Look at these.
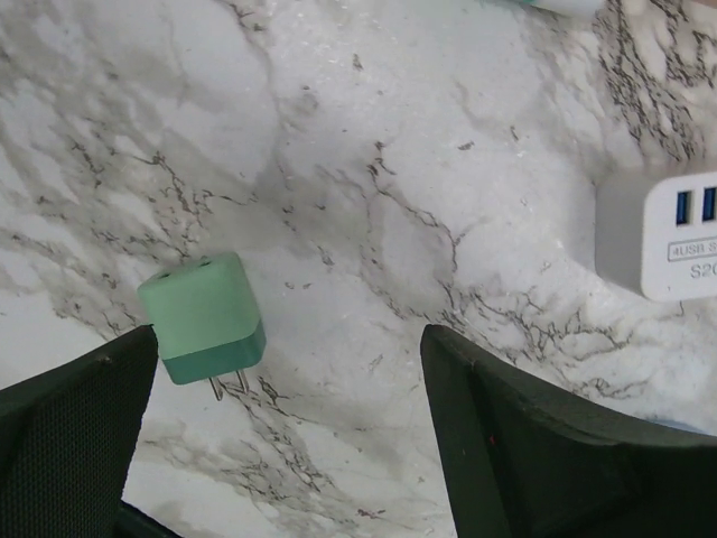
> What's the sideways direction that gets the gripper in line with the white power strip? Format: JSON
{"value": "right"}
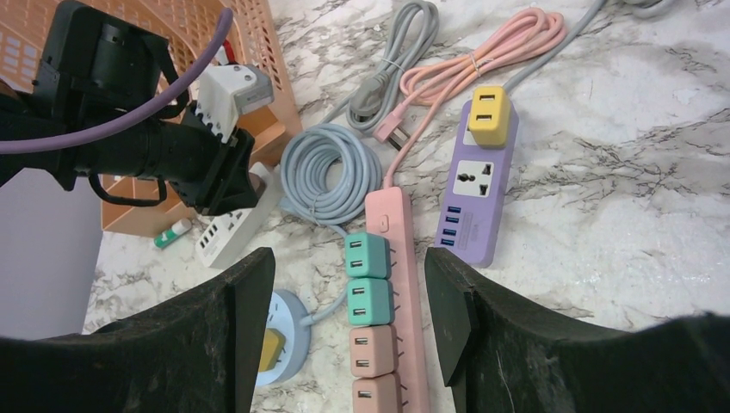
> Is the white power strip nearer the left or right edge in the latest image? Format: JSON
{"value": "left"}
